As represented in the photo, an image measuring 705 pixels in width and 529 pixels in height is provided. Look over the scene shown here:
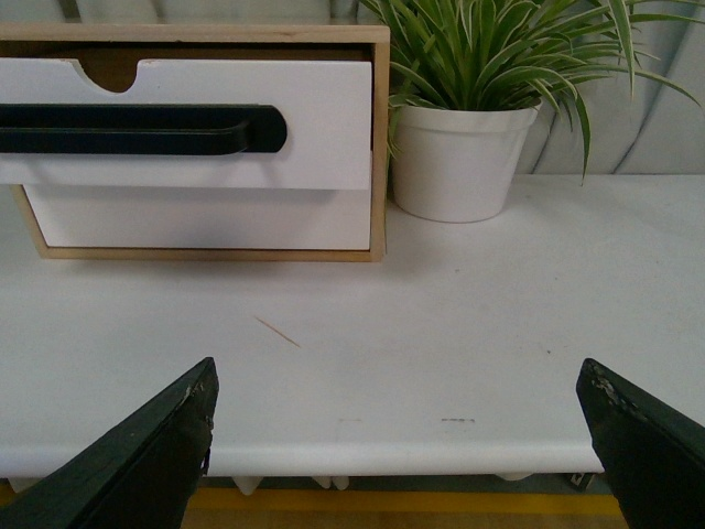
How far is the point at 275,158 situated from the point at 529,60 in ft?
0.94

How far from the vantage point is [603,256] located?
461 mm

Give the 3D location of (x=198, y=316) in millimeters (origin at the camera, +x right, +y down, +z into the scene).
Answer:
(-131, 40, 373)

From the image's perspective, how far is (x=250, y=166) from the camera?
288mm

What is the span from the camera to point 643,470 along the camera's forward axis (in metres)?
0.08

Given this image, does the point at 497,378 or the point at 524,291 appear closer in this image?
the point at 497,378

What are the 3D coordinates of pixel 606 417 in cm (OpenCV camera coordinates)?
(5.2, 3.0, 8.9)

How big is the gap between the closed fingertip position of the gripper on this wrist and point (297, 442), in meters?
0.19

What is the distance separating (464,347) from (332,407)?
11.6 centimetres

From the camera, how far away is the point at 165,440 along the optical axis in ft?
0.25

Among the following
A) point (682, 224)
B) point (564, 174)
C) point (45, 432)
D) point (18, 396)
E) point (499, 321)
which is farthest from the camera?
point (564, 174)

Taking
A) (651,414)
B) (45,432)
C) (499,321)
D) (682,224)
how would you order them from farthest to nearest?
(682,224) → (499,321) → (45,432) → (651,414)

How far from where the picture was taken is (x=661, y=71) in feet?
1.87

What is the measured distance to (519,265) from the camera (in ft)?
1.46

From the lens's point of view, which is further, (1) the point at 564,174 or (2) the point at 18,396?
(1) the point at 564,174

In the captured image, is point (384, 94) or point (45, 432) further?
point (384, 94)

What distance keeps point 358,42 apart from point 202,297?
0.820 ft

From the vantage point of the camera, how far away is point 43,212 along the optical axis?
41.5cm

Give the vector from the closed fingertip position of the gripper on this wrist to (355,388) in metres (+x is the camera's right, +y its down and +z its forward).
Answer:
(-0.006, 0.059, 0.202)

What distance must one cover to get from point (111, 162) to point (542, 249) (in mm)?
413

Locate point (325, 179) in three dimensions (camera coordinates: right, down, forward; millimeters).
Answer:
(-18, -60, 292)

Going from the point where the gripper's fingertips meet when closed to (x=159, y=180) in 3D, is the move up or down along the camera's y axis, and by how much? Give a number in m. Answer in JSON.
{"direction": "up", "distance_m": 0.083}

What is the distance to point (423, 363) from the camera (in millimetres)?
324

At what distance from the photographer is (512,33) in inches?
16.38

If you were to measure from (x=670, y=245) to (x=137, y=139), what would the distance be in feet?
1.75

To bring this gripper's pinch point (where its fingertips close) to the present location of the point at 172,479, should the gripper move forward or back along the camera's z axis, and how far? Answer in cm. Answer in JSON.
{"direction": "back", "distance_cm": 2.0}

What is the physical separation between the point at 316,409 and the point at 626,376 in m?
0.22
